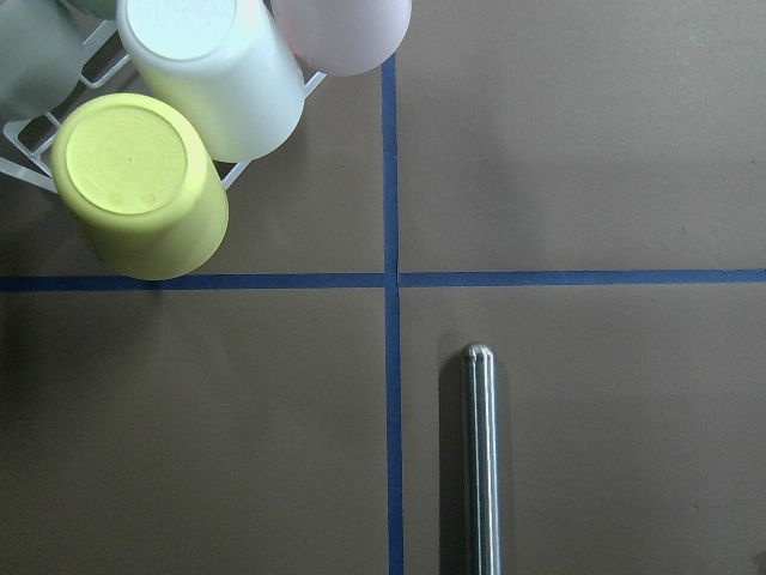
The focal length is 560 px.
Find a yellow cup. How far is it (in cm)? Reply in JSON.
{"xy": [139, 186], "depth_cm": 21.7}
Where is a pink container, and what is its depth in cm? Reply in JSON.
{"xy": [341, 36], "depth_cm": 27.1}
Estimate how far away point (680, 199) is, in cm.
39.0
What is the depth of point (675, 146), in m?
0.391
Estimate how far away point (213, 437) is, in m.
0.365
